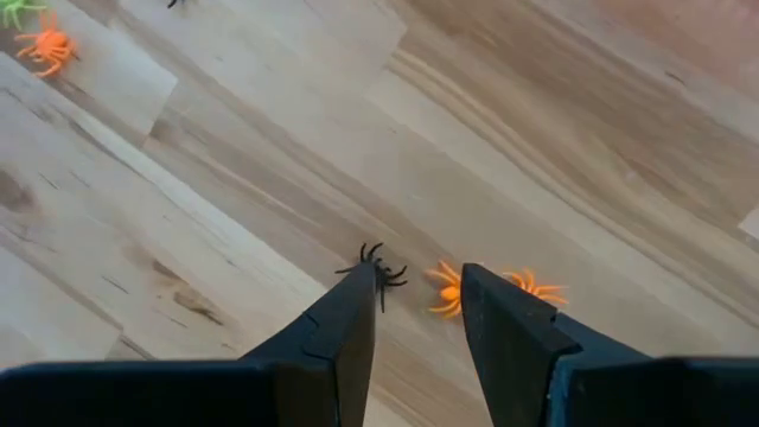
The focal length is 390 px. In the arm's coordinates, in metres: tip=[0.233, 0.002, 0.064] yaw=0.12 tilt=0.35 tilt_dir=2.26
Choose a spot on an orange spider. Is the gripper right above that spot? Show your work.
Orange spider: at (51, 49)
Going straight down, the gripper lands at: (441, 243)
Error right in the image: about -0.206 m
Error up in the image: about 0.100 m
Image right, in the arm's axes = (cos(yaw), sin(yaw)) = (cos(0.12), sin(0.12)) = (0.993, 0.120)
Image up, in the arm's axes = (-sin(yaw), cos(yaw)) = (-0.120, 0.993)
Move = error right * image right + error up * image up = -0.206 * (0.993, 0.120) + 0.100 * (-0.120, 0.993) = (-0.217, 0.075) m
New position = tip + move = (0.233, 0.002) + (-0.217, 0.075) = (0.016, 0.077) m
Distance to move = sqrt((-0.217)^2 + 0.075^2) = 0.230 m
Lined up (within 0.02 m)? 0.230 >= 0.02, so no
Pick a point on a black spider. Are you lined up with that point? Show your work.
Black spider: at (383, 272)
Going straight down, the gripper lands at: (441, 243)
Error right in the image: about -0.027 m
Error up in the image: about -0.015 m
Image right, in the arm's axes = (cos(yaw), sin(yaw)) = (cos(0.12), sin(0.12)) = (0.993, 0.120)
Image up, in the arm's axes = (-sin(yaw), cos(yaw)) = (-0.120, 0.993)
Move = error right * image right + error up * image up = -0.027 * (0.993, 0.120) + (-0.015) * (-0.120, 0.993) = (-0.025, -0.018) m
New position = tip + move = (0.233, 0.002) + (-0.025, -0.018) = (0.208, -0.016) m
Distance to move = sqrt((-0.025)^2 + (-0.018)^2) = 0.031 m
Lined up (within 0.02 m)? 0.031 >= 0.02, so no
